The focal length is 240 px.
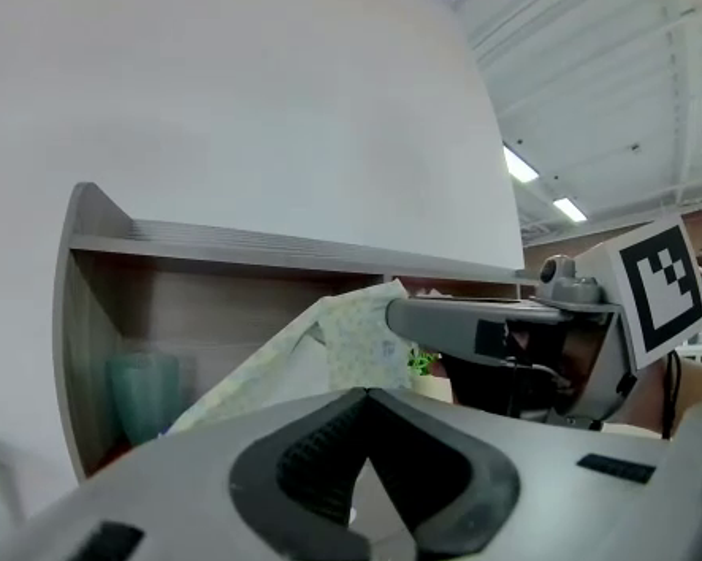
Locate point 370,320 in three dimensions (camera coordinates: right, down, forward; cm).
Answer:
(1.2, 2.7, 15.5)

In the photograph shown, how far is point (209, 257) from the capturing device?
0.186m

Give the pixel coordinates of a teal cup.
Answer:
[144, 396]

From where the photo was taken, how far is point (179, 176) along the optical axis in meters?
0.286

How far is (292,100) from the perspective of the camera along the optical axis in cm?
36.9

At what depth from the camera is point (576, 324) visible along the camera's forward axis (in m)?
0.086

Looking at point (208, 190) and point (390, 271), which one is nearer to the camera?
point (390, 271)

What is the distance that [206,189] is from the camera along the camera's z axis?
0.302 metres

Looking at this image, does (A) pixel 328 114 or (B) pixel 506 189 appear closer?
(A) pixel 328 114

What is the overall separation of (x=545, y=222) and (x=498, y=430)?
5101 millimetres

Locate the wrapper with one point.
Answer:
[306, 354]

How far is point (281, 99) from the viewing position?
360 millimetres

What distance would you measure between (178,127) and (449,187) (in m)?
0.558

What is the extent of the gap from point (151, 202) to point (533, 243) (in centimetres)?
596.3

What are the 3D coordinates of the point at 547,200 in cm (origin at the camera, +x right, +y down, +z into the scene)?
(300.8, -121.9, 290.2)

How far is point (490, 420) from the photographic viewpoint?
7.0 centimetres

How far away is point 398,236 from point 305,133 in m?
0.253

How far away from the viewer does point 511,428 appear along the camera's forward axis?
62 millimetres

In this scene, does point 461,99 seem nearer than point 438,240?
No
